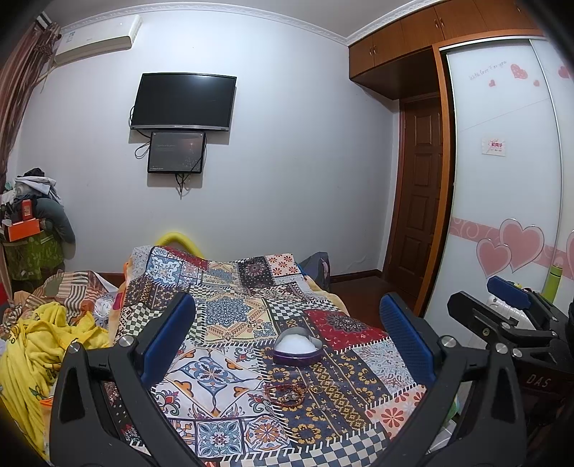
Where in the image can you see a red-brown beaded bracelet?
(286, 393)

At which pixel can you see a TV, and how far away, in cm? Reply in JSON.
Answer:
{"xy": [183, 102], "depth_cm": 120.7}

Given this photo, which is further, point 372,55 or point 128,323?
point 372,55

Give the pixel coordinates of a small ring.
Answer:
(316, 389)

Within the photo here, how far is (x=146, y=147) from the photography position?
48.92 inches

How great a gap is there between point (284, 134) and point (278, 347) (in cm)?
157.7

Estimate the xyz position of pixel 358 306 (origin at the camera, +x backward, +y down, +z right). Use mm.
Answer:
(-1764, 640, 611)

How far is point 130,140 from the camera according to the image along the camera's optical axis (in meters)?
1.18

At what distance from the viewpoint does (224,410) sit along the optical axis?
9.17 inches

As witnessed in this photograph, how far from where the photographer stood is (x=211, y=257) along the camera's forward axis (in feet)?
5.30

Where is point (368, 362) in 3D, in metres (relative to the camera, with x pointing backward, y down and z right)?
(-0.360, 0.257, 0.160)

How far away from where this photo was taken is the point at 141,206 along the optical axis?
132.5cm

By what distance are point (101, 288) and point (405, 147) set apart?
2.67 meters

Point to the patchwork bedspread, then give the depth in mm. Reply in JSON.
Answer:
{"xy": [229, 316], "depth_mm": 515}

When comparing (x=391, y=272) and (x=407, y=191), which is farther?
(x=391, y=272)

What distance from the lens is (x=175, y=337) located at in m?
0.09

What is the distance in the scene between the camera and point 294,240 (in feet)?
6.12

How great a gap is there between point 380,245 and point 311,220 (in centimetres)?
97.4

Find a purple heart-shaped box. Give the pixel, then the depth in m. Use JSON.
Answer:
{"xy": [297, 348], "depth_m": 0.403}

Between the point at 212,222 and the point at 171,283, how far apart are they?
937 mm

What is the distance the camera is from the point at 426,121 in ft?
5.40

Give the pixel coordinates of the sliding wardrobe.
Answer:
[502, 201]

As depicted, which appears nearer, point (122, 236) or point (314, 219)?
point (122, 236)
